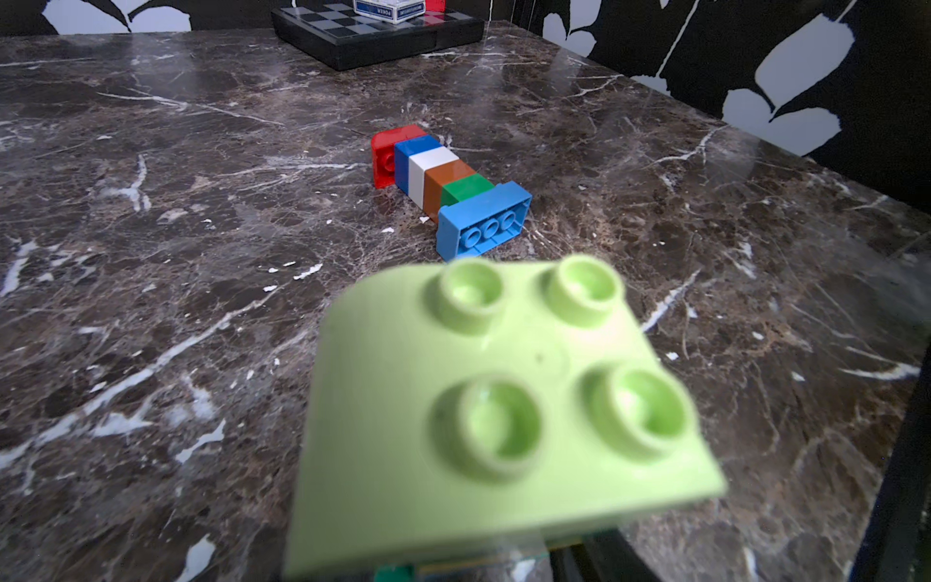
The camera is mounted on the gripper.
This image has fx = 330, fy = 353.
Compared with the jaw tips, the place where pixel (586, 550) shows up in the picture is lower.
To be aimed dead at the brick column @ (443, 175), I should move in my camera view up.
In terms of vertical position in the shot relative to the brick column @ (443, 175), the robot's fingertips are further down.
